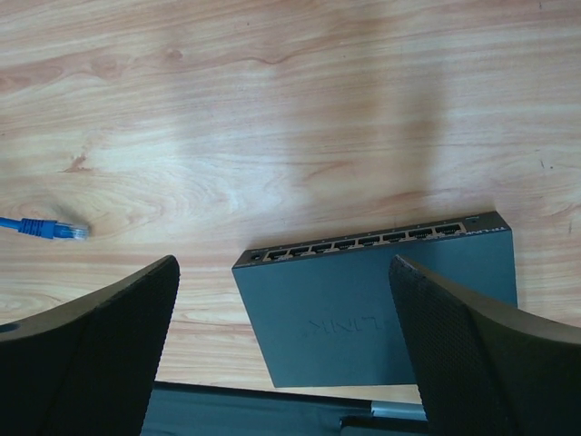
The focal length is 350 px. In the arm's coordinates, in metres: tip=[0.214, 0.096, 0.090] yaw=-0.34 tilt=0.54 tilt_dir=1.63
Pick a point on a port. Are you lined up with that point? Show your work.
Port: at (366, 241)
Going straight down, the gripper lands at: (313, 203)
Gap right in the picture ≈ 0.033 m
Gap up in the picture ≈ -0.019 m
Picture right, in the arm's axes = (cos(yaw), sin(yaw)) = (cos(-0.34), sin(-0.34)) = (0.943, -0.333)
Picture up, in the arm's axes = (-sin(yaw), cos(yaw)) = (0.333, 0.943)
Move = gap right · picture right + gap up · picture up = 0.033 · (0.943, -0.333) + (-0.019) · (0.333, 0.943) = (0.025, -0.029) m
Goal = tip + move = (0.214, 0.096) + (0.025, -0.029) = (0.239, 0.067) m
Length of the move = √(0.025² + (-0.029)²) = 0.038 m
Lined up (within 0.02 m)? 0.038 ≥ 0.02, so no
